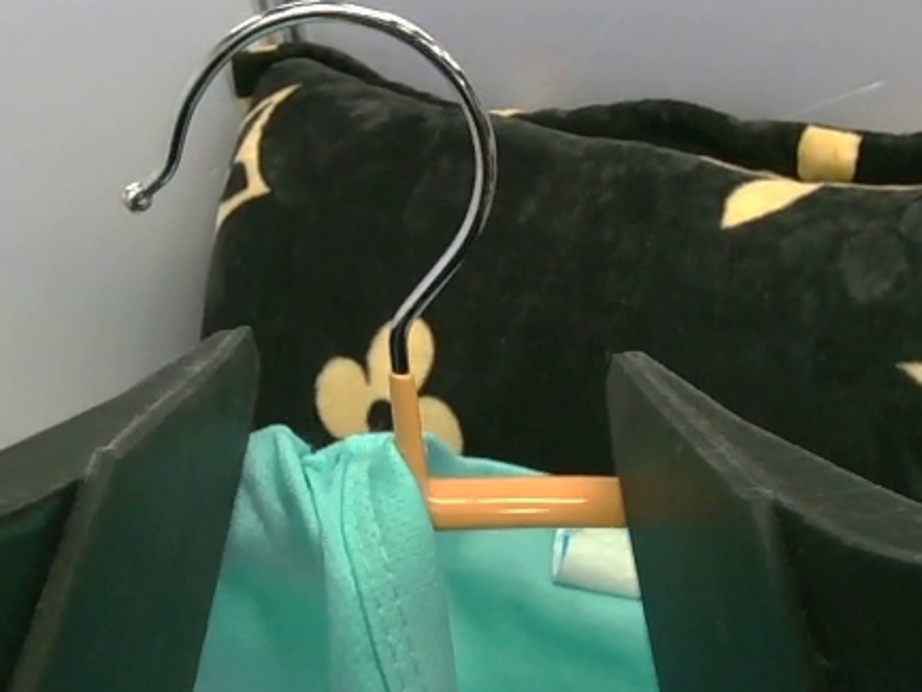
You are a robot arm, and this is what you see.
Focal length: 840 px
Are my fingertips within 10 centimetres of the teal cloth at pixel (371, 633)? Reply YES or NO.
YES
